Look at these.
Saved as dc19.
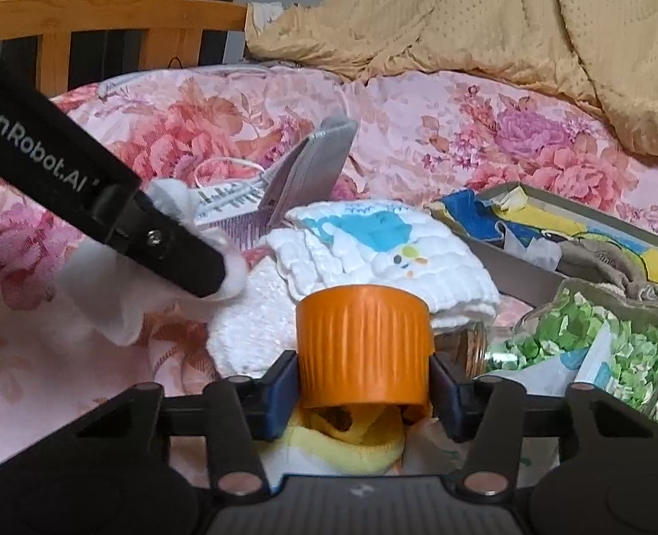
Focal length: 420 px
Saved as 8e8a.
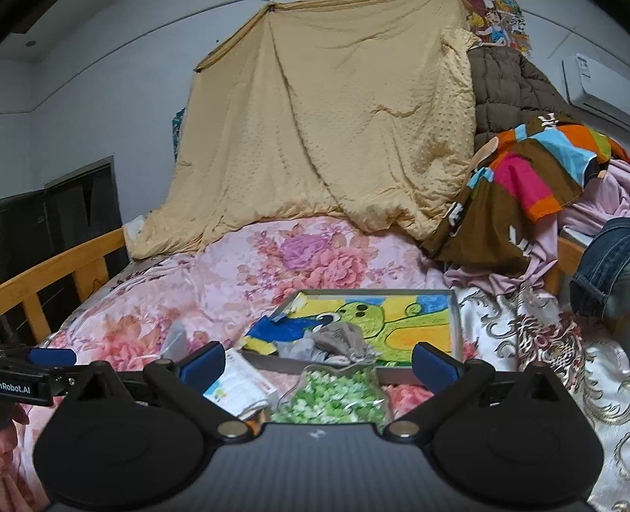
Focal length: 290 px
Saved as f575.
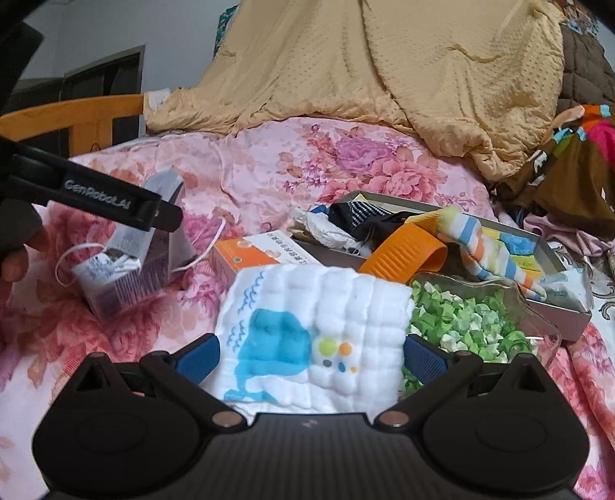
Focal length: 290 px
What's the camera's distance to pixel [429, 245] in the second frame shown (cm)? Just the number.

65.8

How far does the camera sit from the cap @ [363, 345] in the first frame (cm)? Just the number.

12.3

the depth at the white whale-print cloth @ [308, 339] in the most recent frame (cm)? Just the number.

15.7

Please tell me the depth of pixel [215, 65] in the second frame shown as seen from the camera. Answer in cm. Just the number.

106.2

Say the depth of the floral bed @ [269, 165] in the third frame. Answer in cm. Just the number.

55.4

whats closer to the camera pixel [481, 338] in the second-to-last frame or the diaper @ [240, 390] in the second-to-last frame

diaper @ [240, 390] in the second-to-last frame

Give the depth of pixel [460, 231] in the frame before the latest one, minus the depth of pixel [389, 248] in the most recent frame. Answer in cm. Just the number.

33.8

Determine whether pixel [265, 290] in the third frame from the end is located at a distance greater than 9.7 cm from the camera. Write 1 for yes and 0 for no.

1

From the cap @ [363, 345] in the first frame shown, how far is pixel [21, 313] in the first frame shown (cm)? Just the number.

19.1

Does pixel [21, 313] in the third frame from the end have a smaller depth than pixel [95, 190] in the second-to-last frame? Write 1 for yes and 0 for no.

1

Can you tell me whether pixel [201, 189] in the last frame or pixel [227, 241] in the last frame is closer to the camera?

pixel [227, 241] in the last frame

